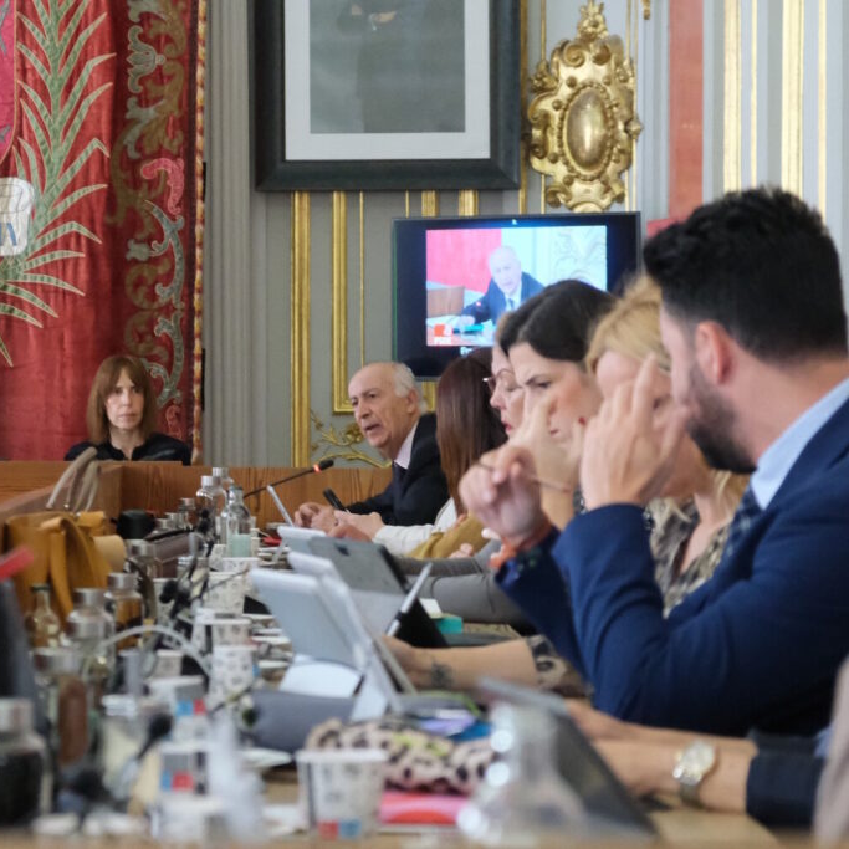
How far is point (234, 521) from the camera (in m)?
6.566
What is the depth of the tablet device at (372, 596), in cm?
498.5
